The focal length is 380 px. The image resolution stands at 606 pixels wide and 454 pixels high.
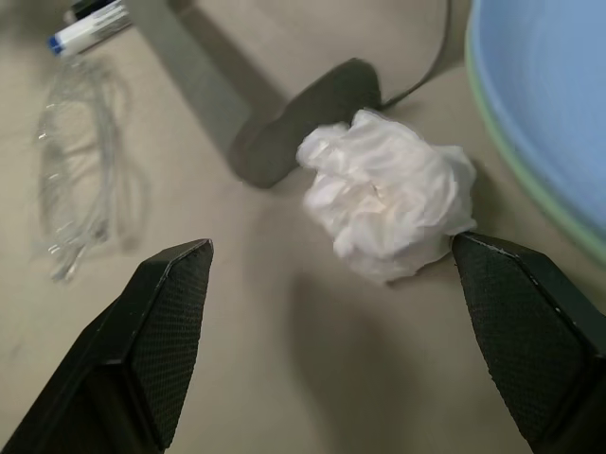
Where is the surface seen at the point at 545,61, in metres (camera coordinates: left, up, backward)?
(-0.075, 0.050, -0.111)

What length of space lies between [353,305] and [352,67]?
0.244ft

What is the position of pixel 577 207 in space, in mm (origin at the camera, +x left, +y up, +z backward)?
(-64, 5, -84)

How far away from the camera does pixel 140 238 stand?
14.2cm

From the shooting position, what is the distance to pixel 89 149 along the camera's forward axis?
17.7 cm

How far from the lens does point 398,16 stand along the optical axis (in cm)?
14.5

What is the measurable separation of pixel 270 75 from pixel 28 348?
0.142m

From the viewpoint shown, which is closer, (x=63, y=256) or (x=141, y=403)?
(x=141, y=403)

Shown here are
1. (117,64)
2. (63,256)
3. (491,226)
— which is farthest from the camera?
(117,64)

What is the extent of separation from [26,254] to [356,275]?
0.453 ft

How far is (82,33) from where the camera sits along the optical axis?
0.221m

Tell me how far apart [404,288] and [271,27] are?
0.464 feet

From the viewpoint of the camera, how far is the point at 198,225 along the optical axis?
13.7cm

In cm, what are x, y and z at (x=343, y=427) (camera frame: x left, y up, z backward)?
(-1.2, -5.1, -9.4)

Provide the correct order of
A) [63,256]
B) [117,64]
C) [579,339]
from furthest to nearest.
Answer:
[117,64] → [63,256] → [579,339]

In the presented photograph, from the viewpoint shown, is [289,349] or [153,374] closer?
[153,374]

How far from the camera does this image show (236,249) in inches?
5.02

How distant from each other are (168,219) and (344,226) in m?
0.074

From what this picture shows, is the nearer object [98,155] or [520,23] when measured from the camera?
[520,23]

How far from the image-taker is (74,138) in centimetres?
18.6

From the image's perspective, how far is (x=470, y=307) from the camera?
0.087m

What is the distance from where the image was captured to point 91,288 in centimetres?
13.7

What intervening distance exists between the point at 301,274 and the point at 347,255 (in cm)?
2.3
